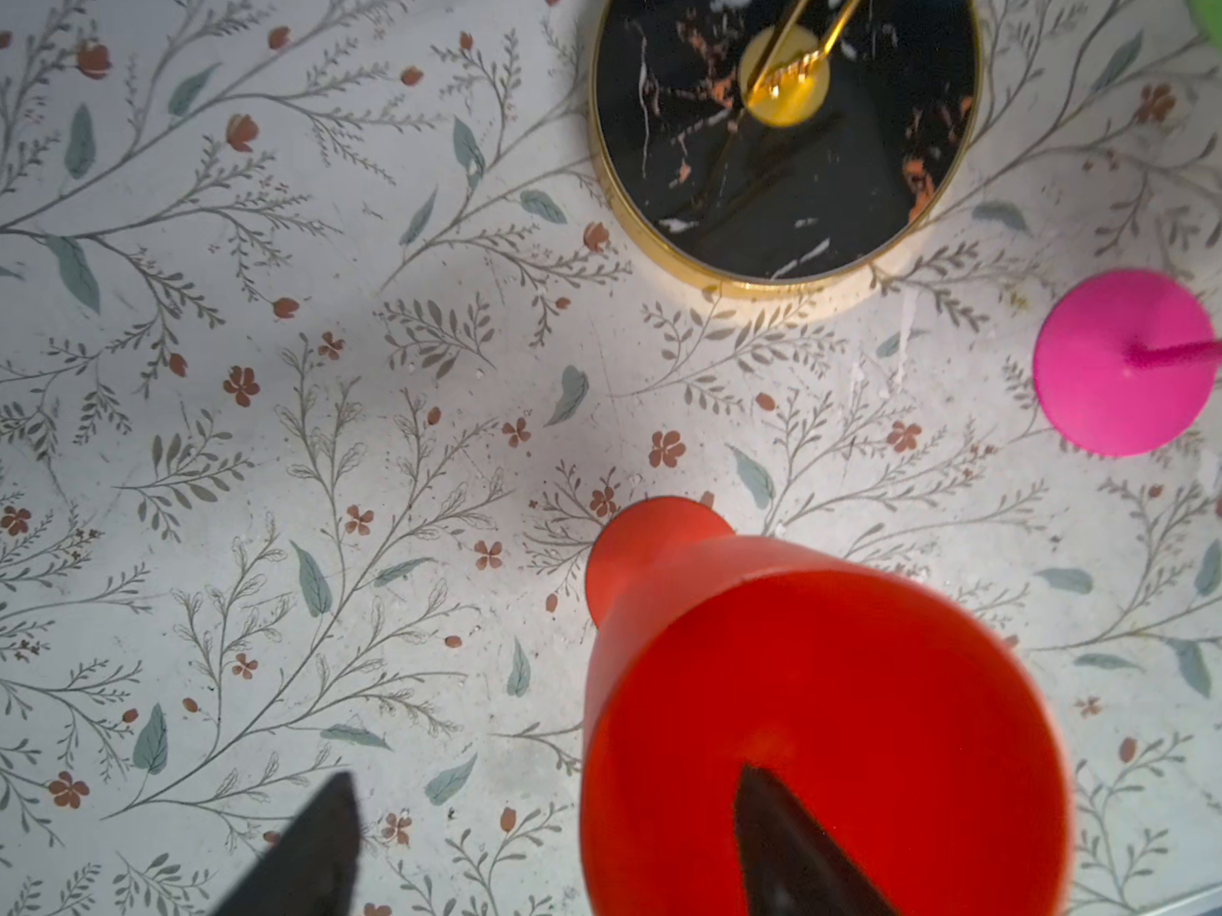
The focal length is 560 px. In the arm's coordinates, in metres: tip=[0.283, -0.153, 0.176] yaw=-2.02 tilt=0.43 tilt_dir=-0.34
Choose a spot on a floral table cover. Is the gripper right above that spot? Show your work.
Floral table cover: pixel (227, 364)
Going straight down, the gripper lands at: (559, 584)
Gap right in the picture ~ -0.153 m
Gap up in the picture ~ 0.095 m
Picture right, in the arm's axes = (cos(yaw), sin(yaw)) = (cos(-2.02), sin(-2.02)) = (-0.434, -0.901)
Picture up, in the arm's axes = (-sin(yaw), cos(yaw)) = (0.901, -0.434)
Move = gap right * picture right + gap up * picture up = -0.153 * (-0.434, -0.901) + 0.095 * (0.901, -0.434) = (0.152, 0.097) m
Target = tip + move = (0.283, -0.153) + (0.152, 0.097) = (0.435, -0.056) m
Distance to move = sqrt(0.152**2 + 0.097**2) = 0.180 m
Lined up (within 0.02 m)? 0.180 >= 0.02, so no
